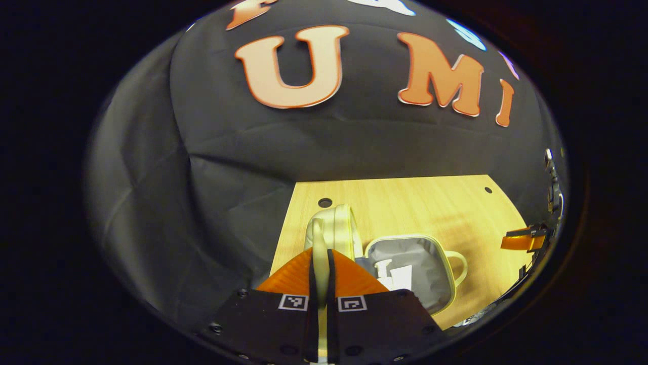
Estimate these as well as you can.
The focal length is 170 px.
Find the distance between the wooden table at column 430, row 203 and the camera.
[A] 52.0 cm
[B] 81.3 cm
A
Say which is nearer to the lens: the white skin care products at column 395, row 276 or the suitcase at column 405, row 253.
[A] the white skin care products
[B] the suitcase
A
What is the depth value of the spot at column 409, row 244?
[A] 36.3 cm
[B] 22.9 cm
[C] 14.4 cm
A
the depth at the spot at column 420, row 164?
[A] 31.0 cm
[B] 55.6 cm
B
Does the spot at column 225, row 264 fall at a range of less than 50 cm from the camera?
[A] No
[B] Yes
A
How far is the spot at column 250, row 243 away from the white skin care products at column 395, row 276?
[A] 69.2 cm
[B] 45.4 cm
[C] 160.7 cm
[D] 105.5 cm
A
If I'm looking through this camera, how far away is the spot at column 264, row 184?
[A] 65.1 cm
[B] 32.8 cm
A
